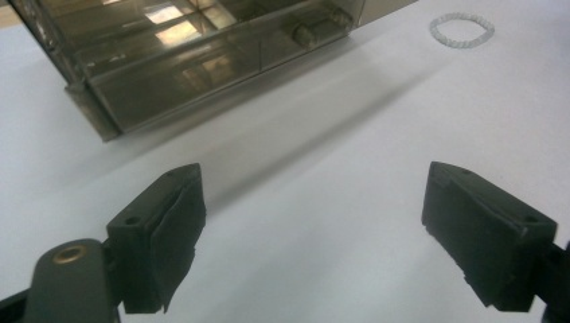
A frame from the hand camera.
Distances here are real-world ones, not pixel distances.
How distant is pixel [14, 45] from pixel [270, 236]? That's roughly 29.5 centimetres.
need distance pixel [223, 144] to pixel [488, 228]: Close to 16.9 centimetres.
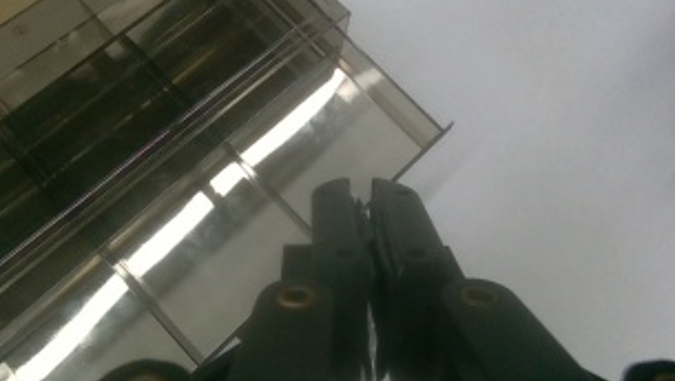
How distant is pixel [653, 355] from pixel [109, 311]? That's roughly 32.7 centimetres.
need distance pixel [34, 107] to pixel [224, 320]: Close to 16.7 centimetres.
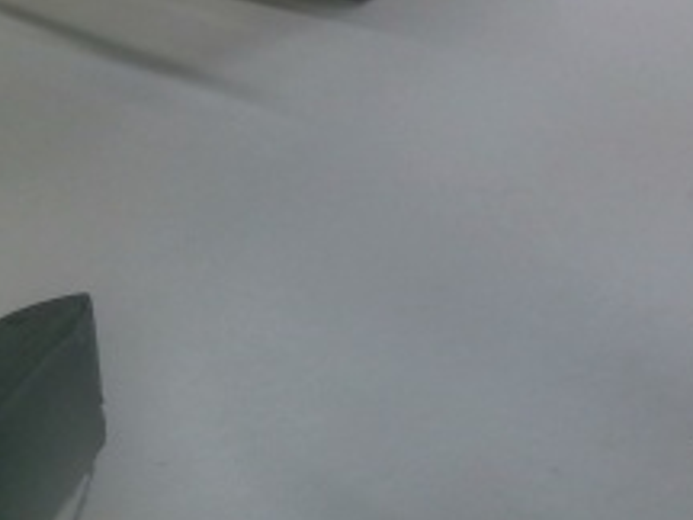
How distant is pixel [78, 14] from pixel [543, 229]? That's roughly 26.9 centimetres.
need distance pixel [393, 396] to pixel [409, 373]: Close to 0.7 centimetres.
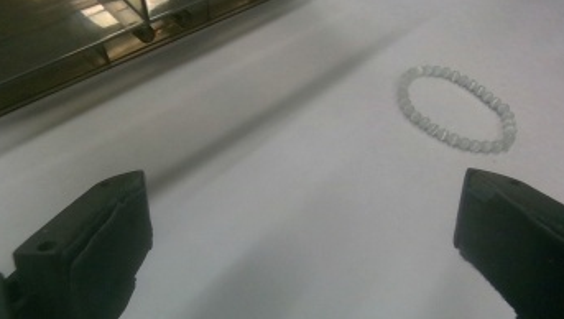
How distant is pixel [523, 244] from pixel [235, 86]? That's roughly 16.7 centimetres.
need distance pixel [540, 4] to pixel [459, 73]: Close to 12.8 centimetres.
